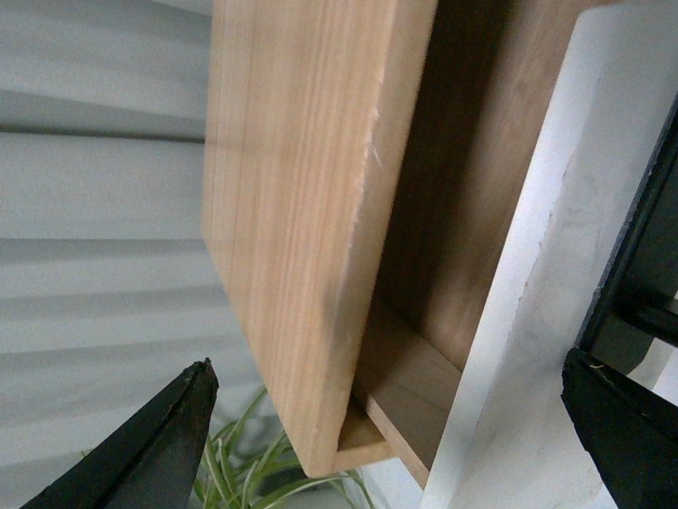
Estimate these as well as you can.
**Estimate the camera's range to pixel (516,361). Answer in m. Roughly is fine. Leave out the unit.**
0.09

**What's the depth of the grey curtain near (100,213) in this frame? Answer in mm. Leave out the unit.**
379

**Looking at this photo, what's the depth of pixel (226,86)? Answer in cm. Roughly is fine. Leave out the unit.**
29

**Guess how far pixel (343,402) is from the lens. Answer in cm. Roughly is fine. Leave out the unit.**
15

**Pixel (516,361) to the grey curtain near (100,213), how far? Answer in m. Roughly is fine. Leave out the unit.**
0.38

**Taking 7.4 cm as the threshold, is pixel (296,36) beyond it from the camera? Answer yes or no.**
yes

